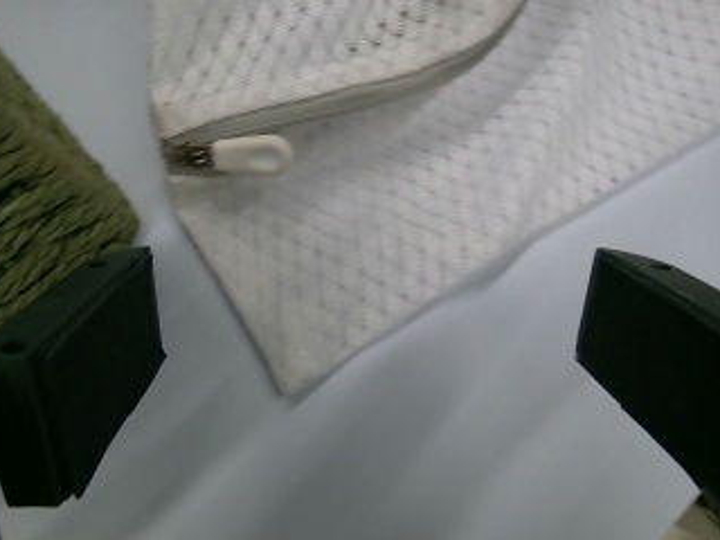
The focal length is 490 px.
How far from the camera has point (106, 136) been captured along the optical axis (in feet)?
0.477

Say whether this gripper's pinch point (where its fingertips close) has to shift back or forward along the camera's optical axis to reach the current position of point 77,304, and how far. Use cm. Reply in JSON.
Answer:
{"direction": "back", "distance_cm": 4.0}

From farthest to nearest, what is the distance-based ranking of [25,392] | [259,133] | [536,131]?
[536,131] → [259,133] → [25,392]

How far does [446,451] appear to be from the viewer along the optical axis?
5.18 inches

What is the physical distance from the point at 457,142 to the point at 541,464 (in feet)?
0.316

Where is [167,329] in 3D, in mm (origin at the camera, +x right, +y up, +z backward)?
(-54, -17, -133)

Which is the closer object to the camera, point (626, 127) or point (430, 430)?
point (430, 430)

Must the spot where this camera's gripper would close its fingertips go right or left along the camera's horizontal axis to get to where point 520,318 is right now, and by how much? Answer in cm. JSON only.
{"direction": "right", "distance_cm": 4.2}

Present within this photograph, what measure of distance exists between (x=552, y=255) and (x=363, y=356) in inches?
2.52

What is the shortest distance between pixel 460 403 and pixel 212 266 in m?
0.079

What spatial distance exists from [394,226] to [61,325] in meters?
0.097

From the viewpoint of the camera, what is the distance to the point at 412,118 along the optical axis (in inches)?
6.11

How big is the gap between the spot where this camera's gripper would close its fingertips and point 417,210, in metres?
0.043

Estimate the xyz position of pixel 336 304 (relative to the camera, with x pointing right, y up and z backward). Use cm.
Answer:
(-0.7, -1.0, -13.8)

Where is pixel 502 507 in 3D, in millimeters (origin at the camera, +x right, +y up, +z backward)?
(37, -62, -129)

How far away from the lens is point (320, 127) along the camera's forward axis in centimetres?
15.1

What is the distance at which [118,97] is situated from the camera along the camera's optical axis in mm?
149

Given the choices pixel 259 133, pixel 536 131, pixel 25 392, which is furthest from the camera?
pixel 536 131

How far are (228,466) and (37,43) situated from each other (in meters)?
0.144

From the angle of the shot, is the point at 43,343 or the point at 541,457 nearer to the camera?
the point at 43,343

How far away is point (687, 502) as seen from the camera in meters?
0.134

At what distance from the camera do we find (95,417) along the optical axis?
0.071 m

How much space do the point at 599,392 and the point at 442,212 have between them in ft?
0.220

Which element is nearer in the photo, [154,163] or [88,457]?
[88,457]

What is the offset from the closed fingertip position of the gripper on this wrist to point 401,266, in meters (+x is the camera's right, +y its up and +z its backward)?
(0.008, 0.003, -0.031)

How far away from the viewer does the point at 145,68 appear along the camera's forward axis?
5.97 inches

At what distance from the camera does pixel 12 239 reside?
9.9cm
